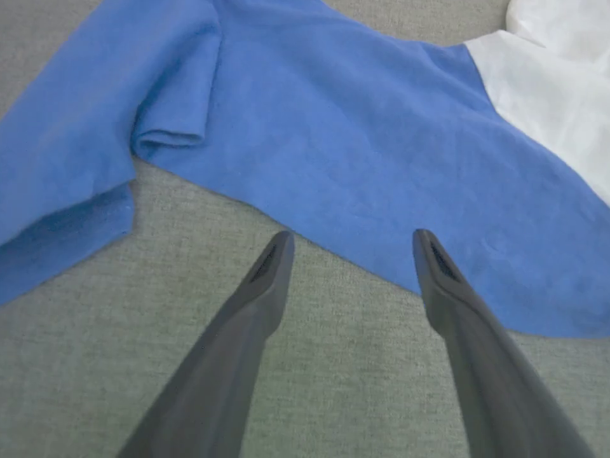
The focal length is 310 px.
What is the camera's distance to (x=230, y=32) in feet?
0.636

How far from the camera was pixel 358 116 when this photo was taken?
0.174 meters

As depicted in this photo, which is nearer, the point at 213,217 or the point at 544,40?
the point at 213,217

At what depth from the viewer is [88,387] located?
132 mm

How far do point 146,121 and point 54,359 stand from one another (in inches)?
4.40

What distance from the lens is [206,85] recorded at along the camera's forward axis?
0.566 ft

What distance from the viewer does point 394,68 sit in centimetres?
17.8

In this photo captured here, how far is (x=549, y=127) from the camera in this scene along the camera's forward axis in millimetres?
170

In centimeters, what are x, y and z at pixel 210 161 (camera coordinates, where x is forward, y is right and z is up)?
(16.2, -4.7, 3.4)

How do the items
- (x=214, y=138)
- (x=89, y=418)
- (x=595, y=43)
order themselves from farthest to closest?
1. (x=595, y=43)
2. (x=214, y=138)
3. (x=89, y=418)

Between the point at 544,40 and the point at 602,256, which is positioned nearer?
the point at 602,256

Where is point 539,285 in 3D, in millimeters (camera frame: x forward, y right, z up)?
(142, 115, -28)

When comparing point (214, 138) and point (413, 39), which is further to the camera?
point (413, 39)

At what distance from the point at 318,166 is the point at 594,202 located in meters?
0.148

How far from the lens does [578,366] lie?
0.139 meters

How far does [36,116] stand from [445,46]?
0.242m

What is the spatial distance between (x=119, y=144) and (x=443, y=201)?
0.529 feet

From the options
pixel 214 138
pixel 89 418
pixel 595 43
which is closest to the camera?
pixel 89 418

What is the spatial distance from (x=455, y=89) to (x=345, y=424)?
184 mm

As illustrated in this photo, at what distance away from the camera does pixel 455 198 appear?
0.158 meters

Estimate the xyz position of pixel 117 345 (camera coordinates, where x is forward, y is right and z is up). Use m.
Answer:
(0.137, -0.076, -0.048)

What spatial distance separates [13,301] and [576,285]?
0.846ft

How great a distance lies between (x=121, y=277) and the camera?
0.475 ft
